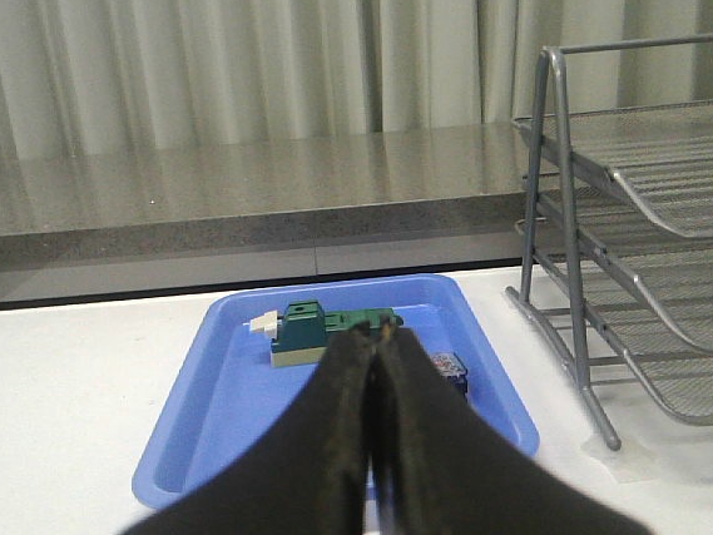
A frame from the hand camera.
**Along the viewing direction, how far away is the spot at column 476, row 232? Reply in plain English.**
The z-distance from the camera to the spot at column 476, row 232 is 29.2 inches.

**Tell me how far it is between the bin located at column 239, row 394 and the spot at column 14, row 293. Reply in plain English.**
The bin located at column 239, row 394 and the spot at column 14, row 293 sit about 15.8 inches from each other.

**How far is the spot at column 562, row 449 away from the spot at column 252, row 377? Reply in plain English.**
The Euclidean distance from the spot at column 562, row 449 to the spot at column 252, row 377 measures 10.3 inches.

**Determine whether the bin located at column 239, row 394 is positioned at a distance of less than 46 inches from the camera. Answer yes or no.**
Yes.

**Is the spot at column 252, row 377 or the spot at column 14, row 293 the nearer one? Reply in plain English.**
Of the spot at column 252, row 377 and the spot at column 14, row 293, the shallower in depth is the spot at column 252, row 377.

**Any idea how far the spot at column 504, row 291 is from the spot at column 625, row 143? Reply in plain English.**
The direct distance between the spot at column 504, row 291 and the spot at column 625, row 143 works out to 7.9 inches.

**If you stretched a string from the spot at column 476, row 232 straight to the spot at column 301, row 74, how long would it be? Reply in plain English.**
In the real scene, the spot at column 476, row 232 and the spot at column 301, row 74 are separated by 24.4 inches, point to point.

